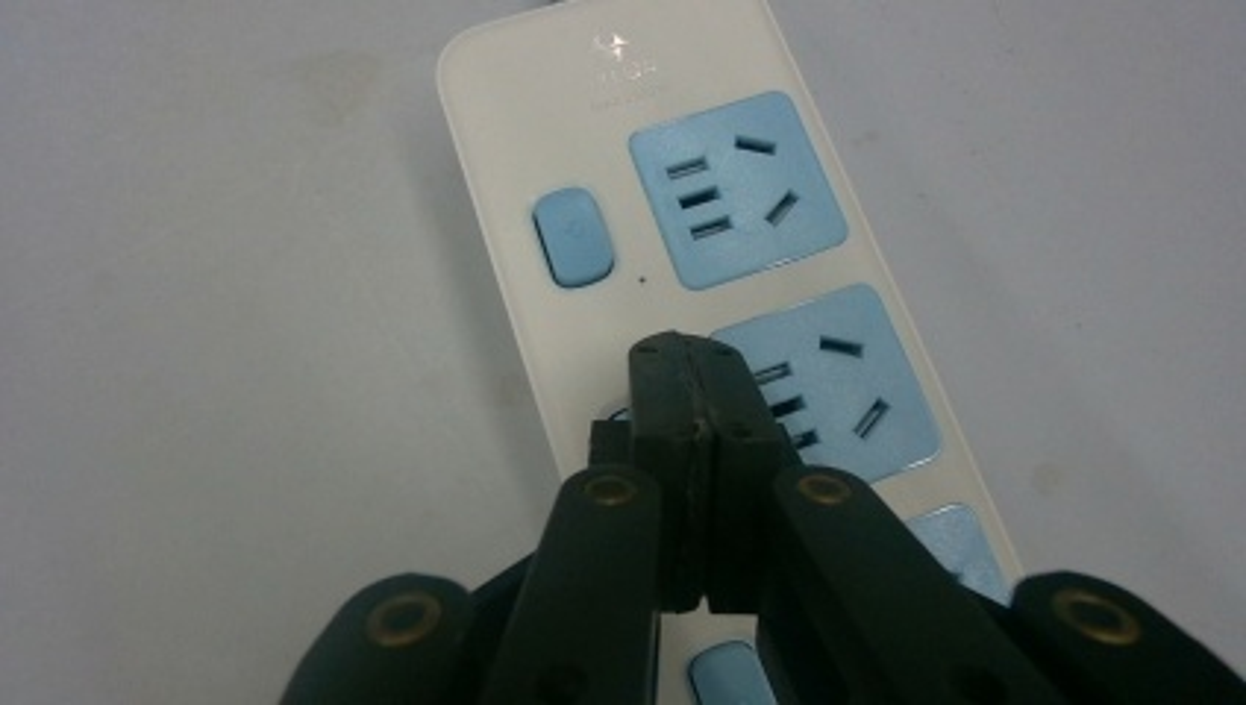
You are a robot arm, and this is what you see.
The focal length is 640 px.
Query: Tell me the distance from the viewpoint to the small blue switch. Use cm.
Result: 11.6 cm
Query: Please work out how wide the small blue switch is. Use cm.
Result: 1.2 cm
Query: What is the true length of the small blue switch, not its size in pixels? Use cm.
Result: 1.8 cm
